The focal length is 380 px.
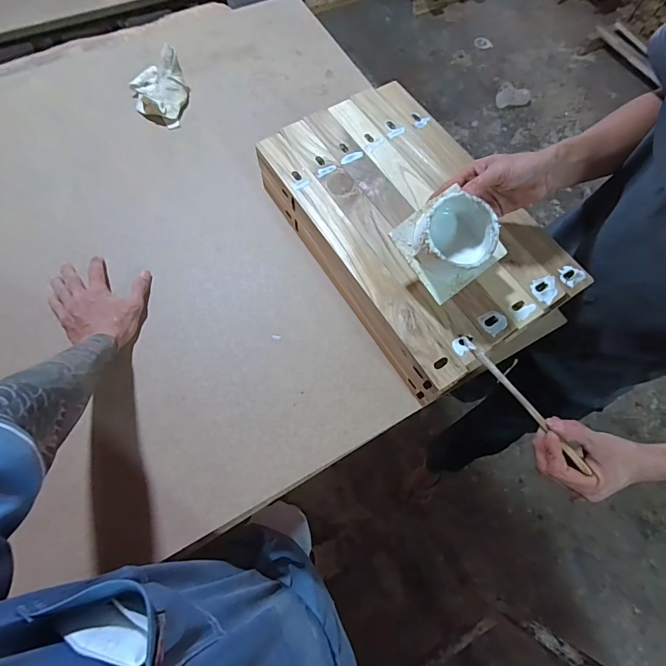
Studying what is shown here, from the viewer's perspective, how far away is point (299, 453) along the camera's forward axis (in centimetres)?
50.2

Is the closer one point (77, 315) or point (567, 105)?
point (77, 315)

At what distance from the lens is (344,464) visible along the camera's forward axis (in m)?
1.32

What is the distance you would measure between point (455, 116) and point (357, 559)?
2.06 m

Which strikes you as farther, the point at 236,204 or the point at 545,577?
the point at 545,577

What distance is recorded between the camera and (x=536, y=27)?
2125mm

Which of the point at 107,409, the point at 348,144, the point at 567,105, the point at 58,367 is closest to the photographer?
the point at 58,367

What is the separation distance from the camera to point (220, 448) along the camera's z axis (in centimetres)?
49.9

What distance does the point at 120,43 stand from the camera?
2.535 feet

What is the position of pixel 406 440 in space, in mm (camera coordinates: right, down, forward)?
(273, 399, 1396)

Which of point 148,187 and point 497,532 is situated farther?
point 497,532

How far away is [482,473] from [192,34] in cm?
150.4

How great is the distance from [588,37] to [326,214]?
2473mm

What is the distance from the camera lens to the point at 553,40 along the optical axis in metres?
2.11

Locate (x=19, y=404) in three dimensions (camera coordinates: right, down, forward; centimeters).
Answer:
(-24.2, 5.5, 29.0)

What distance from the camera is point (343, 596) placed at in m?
1.23

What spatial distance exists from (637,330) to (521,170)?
29.2cm

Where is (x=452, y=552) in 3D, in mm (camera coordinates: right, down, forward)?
(401, 736, 1258)

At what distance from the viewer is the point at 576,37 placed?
204.2cm

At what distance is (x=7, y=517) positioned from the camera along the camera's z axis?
0.23m

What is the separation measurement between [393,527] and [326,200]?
117.6cm

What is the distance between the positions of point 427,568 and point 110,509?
1132 mm

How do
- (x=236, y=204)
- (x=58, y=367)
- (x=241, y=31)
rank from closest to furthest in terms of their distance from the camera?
(x=58, y=367) < (x=236, y=204) < (x=241, y=31)
